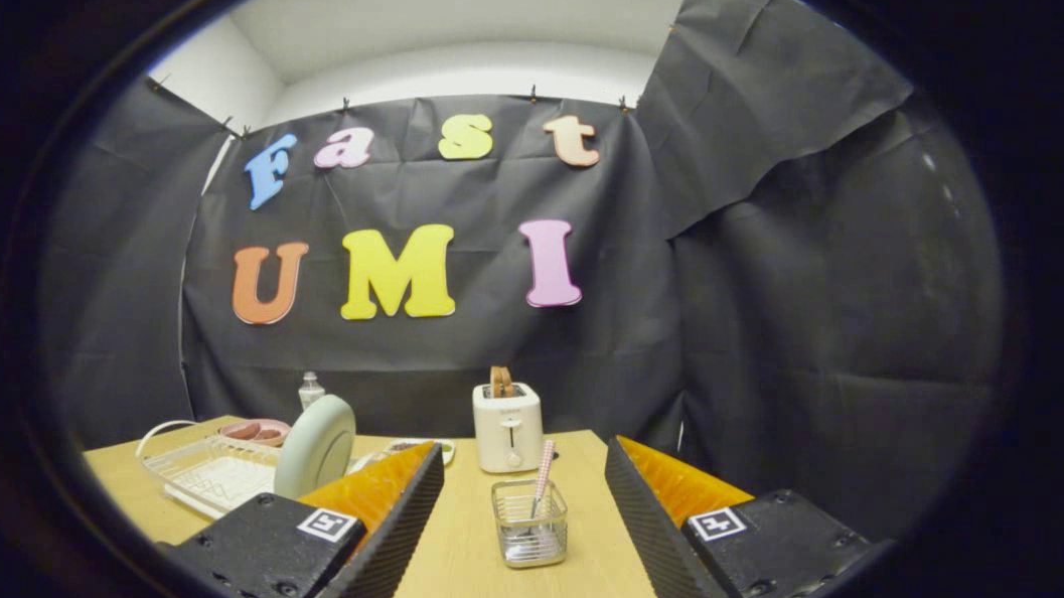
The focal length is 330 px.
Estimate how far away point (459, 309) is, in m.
0.914
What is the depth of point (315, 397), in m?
0.588
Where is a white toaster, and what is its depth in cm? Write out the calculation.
Position in the image: (507, 417)
Edges: (475, 430), (542, 424)
Span in pixels = sqrt((542 - 475)^2 + (430 - 424)^2) = 67 px
Real span: about 11.8 cm
Distance = focal length * real span / span in pixels = 330 * 11.8 / 67 = 58.1 cm
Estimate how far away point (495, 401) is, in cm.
54.7
